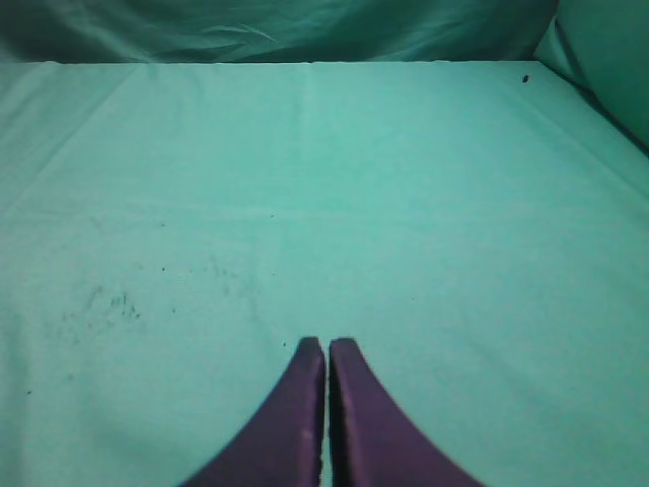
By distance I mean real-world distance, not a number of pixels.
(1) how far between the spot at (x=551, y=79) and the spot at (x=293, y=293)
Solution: 44.5 centimeters.
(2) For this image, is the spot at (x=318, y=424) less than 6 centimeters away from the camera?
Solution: No.
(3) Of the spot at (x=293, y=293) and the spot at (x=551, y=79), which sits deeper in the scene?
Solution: The spot at (x=551, y=79).
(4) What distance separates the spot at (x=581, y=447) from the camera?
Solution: 24.3 centimeters.
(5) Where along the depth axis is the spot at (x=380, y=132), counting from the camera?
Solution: 50.5 centimeters.
